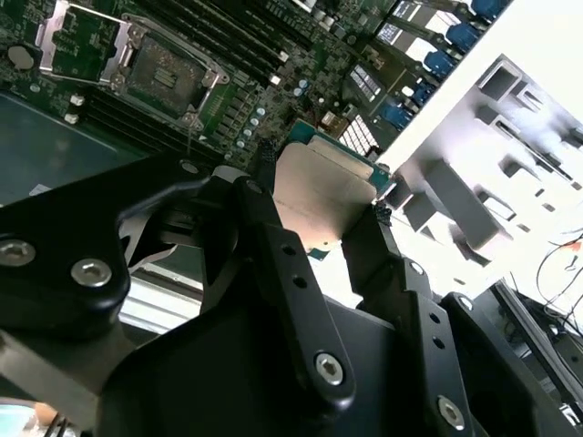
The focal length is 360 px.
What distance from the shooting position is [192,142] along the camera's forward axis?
375 mm

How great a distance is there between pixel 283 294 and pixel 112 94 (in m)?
0.345

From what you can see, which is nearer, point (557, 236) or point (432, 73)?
point (432, 73)

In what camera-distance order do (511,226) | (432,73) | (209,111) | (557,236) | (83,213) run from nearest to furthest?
(83,213), (432,73), (209,111), (511,226), (557,236)

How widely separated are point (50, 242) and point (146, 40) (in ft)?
1.022

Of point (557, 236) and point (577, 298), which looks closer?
point (557, 236)

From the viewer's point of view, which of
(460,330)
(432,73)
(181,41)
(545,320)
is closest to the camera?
(460,330)

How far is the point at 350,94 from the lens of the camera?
0.346 meters

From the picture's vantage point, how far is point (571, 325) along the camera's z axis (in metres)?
1.820

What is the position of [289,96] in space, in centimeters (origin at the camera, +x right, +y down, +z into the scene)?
(-0.1, -11.8, 35.4)

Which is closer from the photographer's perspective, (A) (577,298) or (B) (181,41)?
(B) (181,41)

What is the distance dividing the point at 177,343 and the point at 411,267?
0.266ft

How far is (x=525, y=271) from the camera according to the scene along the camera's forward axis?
5.146 ft

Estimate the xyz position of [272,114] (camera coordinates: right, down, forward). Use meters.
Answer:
(-0.017, -0.103, 0.364)

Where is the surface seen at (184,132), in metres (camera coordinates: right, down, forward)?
(-0.108, -0.087, 0.370)

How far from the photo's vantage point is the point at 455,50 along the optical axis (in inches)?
8.92

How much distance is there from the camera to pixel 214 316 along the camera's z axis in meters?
0.071

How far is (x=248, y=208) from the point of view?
0.098 m

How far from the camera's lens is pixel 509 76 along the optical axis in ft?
1.100

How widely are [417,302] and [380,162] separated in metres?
0.152

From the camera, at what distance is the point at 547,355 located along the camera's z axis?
3.802 feet

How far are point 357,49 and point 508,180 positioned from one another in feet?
0.846

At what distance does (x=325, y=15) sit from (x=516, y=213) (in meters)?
0.367
